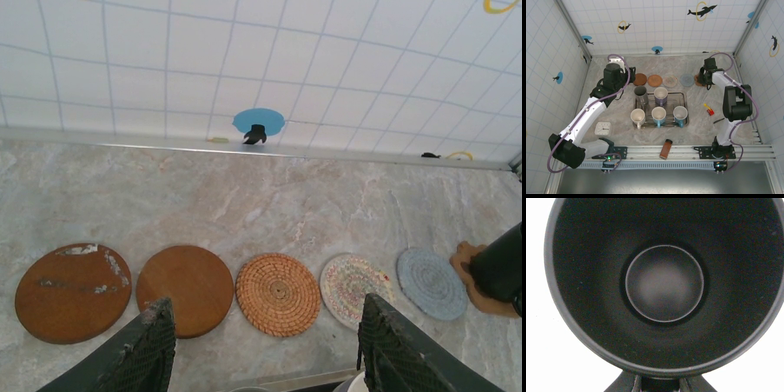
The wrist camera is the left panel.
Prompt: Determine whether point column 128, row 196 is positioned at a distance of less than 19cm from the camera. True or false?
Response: False.

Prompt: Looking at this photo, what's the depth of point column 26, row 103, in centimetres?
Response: Roughly 48.8cm.

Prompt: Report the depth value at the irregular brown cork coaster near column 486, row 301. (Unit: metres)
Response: Roughly 0.481m.

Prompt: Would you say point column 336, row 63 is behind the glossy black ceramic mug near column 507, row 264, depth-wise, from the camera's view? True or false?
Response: True.

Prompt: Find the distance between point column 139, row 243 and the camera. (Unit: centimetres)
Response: Roughly 42.0cm.

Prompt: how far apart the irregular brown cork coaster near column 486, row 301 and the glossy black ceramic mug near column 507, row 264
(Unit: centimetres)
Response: Roughly 6.9cm.

